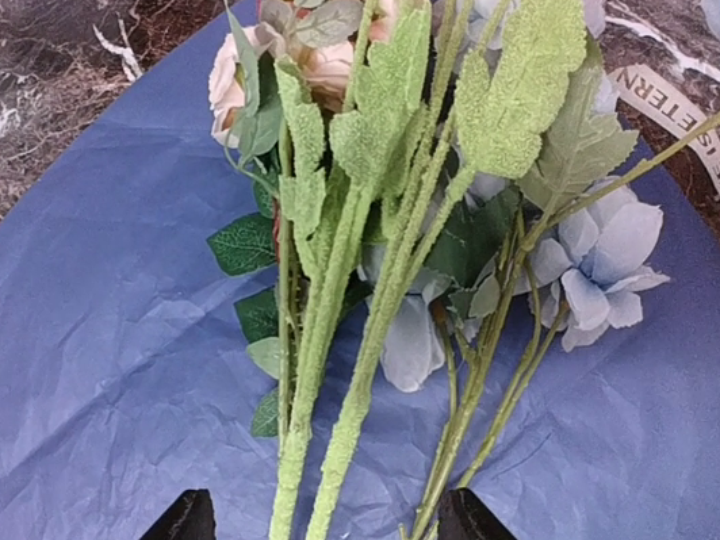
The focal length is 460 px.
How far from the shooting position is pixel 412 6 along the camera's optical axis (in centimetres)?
15.1

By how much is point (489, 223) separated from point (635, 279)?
6.7 cm

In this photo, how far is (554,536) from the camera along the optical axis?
6.87 inches

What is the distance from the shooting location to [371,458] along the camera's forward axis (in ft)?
0.621

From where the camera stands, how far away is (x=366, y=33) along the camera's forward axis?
0.154 meters

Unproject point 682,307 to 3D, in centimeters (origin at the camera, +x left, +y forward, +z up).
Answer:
(-15.3, 18.3, -1.7)

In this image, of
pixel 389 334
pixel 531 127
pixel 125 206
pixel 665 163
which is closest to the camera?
pixel 531 127

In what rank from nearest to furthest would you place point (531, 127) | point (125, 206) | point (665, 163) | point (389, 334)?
point (531, 127)
point (389, 334)
point (665, 163)
point (125, 206)

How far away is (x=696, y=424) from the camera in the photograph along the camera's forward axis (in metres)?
0.174

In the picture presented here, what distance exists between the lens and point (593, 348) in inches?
7.32

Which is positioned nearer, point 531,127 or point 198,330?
point 531,127

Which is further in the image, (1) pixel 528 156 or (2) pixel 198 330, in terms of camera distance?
(2) pixel 198 330

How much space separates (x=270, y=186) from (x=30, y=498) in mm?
233

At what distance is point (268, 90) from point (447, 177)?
0.076m

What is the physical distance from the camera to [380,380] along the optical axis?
194 millimetres

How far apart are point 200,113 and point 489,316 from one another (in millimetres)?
173

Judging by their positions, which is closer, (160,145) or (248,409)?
(248,409)

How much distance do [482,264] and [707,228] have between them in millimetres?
130

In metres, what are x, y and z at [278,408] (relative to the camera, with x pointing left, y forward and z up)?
(0.034, 0.189, -0.059)

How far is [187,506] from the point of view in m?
0.079

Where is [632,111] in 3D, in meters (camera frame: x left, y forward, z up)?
(-0.139, 0.199, 0.080)

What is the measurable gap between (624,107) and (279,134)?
0.170 metres

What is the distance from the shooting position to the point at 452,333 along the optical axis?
0.181 meters
